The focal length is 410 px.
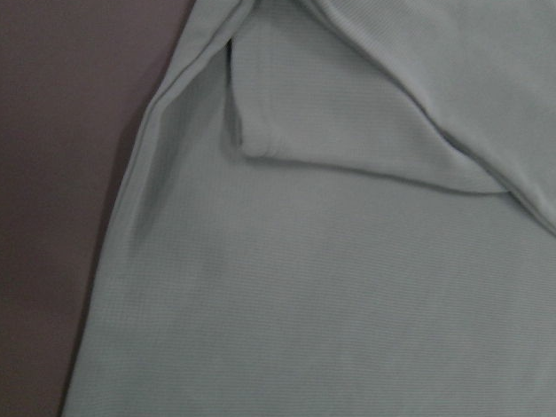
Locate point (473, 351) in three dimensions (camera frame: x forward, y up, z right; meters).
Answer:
(0.288, -0.101, 0.137)

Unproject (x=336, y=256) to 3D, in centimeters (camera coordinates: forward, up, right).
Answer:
(25.3, -3.0, 3.6)

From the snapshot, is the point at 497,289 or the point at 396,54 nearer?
the point at 396,54

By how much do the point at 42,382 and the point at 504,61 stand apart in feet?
1.157

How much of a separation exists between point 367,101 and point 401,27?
0.061 metres

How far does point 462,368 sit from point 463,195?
0.120 metres

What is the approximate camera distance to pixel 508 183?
295 millimetres

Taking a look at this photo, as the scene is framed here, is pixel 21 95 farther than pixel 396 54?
No

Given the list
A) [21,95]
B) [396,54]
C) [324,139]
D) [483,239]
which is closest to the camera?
[21,95]

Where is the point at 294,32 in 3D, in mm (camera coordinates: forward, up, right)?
(245, 104, 10)

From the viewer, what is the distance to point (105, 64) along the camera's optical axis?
211 millimetres

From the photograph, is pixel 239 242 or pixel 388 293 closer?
pixel 239 242

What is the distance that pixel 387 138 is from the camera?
261mm

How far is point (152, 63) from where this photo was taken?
0.719ft

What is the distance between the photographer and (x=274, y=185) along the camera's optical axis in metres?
0.241

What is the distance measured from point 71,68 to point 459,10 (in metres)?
0.253

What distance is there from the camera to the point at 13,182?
197mm

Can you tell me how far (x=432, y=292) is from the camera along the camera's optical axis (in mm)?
277

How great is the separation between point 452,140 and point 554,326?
170mm

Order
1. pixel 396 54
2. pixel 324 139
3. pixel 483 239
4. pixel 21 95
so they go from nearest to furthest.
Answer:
pixel 21 95
pixel 324 139
pixel 396 54
pixel 483 239

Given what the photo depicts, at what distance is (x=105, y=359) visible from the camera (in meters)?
0.206

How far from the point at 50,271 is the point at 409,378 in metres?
0.223

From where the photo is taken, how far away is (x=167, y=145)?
22.1cm
